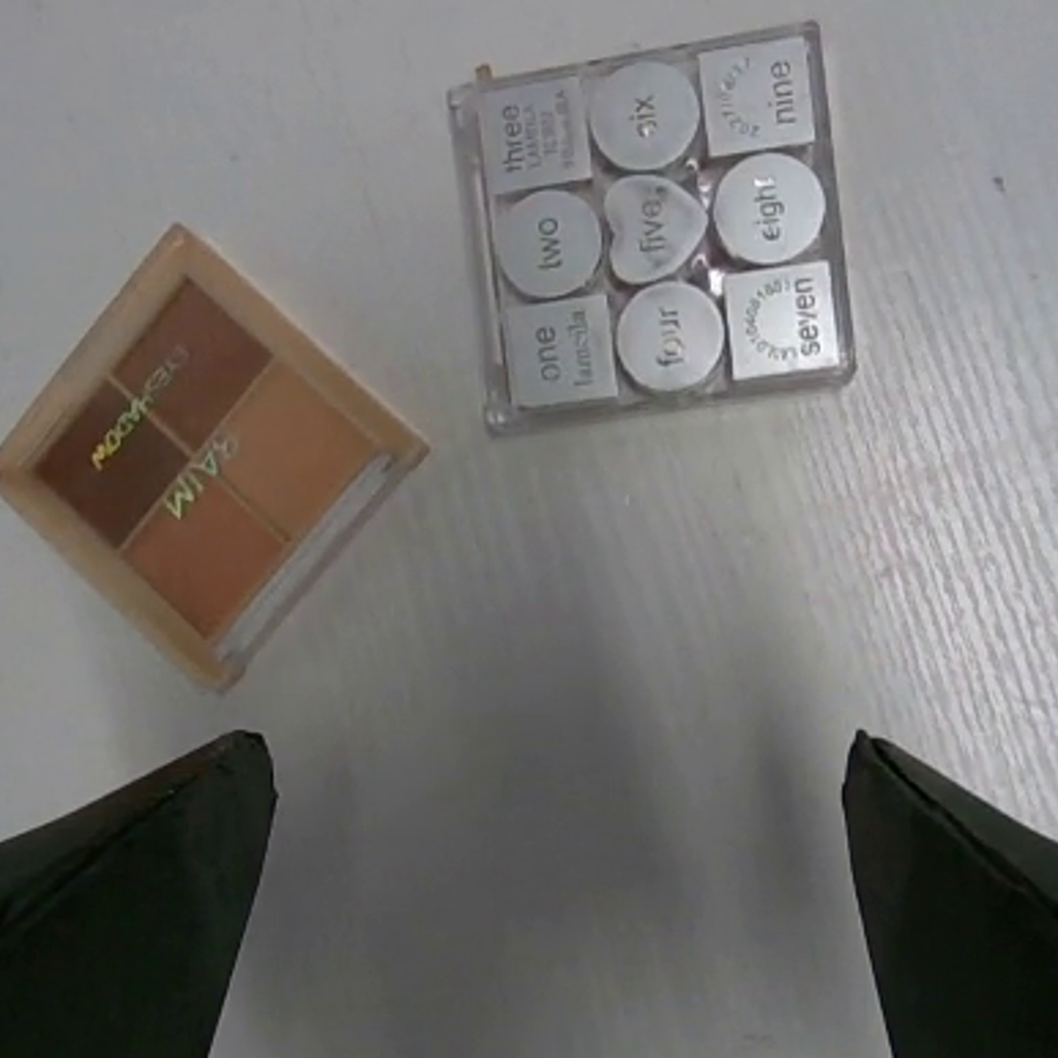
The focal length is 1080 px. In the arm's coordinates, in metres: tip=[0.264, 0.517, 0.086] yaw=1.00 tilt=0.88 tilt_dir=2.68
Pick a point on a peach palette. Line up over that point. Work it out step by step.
Peach palette: pixel (198, 460)
Where the gripper would land: (613, 722)
Offset right in the picture ≈ -0.085 m
Offset up in the picture ≈ 0.052 m
Picture right, in the arm's axes = (cos(yaw), sin(yaw)) = (cos(1.00), sin(1.00)) = (0.540, 0.841)
Picture up, in the arm's axes = (-sin(yaw), cos(yaw)) = (-0.841, 0.540)
Move = offset right × picture right + offset up × picture up = -0.085 × (0.540, 0.841) + 0.052 × (-0.841, 0.540) = (-0.090, -0.043) m
Target = tip + move = (0.264, 0.517) + (-0.090, -0.043) = (0.174, 0.474) m
Distance to move = √((-0.090)² + (-0.043)²) = 0.100 m
Lined up already (within 0.02 m)? 0.100 ≥ 0.02, so no
